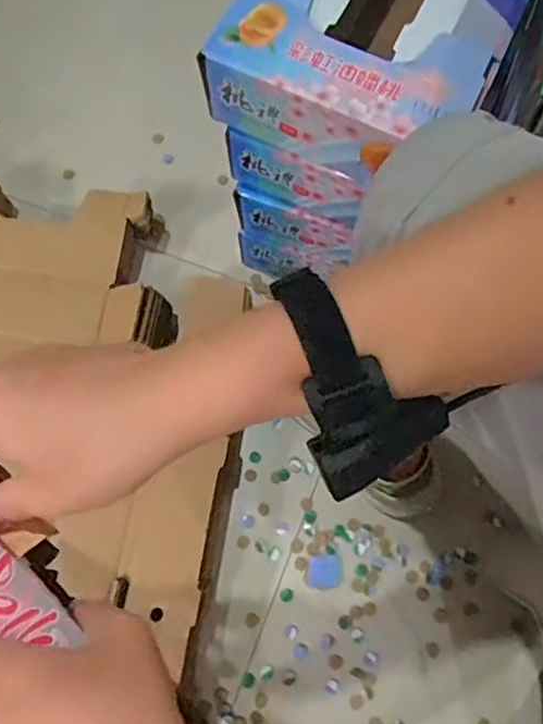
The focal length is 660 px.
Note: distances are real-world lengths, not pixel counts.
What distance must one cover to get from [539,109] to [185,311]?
0.562 metres

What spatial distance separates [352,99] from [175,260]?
1.549 ft

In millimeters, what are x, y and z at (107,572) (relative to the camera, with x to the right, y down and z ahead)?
(-194, 252, 823)

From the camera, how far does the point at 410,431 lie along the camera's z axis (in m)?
0.322

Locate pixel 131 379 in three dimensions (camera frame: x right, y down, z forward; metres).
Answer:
(-0.060, 0.007, 0.294)

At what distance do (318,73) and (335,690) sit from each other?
0.698 metres

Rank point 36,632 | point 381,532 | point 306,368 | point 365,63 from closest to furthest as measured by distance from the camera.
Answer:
point 306,368
point 36,632
point 365,63
point 381,532

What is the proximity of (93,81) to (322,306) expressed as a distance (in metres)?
1.069

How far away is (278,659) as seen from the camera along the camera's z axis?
81.6cm

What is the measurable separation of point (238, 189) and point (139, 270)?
0.273 m

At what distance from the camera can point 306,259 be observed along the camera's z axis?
0.910 m

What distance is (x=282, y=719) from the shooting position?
31.31 inches

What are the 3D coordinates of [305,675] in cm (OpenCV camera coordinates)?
(4.3, 38.0, 80.9)

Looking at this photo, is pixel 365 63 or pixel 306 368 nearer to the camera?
pixel 306 368

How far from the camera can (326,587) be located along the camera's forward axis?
33.22 inches

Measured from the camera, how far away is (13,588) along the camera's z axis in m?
0.339

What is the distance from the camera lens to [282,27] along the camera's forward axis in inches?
25.30

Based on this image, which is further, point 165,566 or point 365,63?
point 165,566

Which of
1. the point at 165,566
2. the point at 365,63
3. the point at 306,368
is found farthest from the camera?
the point at 165,566

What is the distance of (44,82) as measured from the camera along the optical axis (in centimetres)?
119.0

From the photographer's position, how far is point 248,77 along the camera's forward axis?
2.082 feet

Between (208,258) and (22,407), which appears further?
(208,258)

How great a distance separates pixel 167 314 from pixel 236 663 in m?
0.463
